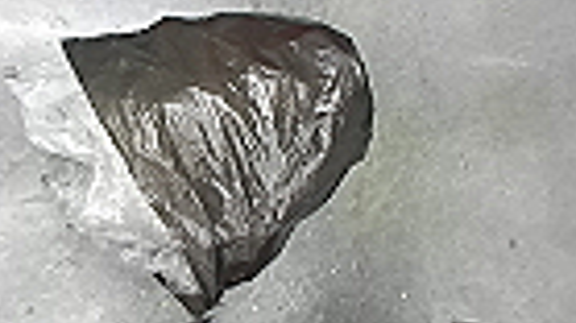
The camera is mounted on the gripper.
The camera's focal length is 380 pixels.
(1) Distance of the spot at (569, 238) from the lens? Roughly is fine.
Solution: 100 cm
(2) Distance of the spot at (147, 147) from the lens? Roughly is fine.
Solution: 32 cm
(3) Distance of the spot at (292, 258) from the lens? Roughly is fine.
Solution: 60 cm
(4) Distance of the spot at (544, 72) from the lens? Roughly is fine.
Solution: 101 cm
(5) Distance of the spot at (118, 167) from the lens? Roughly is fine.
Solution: 33 cm
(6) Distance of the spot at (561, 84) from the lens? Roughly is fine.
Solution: 105 cm
